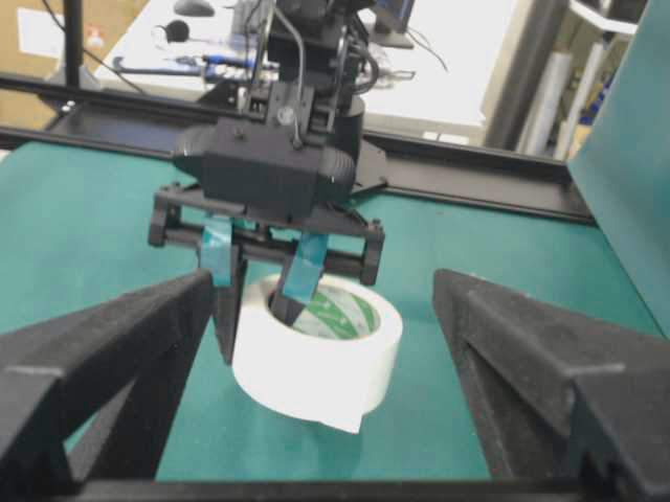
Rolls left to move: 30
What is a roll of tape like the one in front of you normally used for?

It is normally used for sticking things together or sealing packages.

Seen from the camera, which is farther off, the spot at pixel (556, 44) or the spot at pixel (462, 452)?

the spot at pixel (556, 44)

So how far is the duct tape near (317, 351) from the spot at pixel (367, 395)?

about 5 cm

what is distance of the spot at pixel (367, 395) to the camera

about 38 cm

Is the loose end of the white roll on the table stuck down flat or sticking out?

The loose end is sticking out from the roll.

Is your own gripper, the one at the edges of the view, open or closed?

It is open.

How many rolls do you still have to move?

30 rolls

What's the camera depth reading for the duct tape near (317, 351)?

about 36 cm

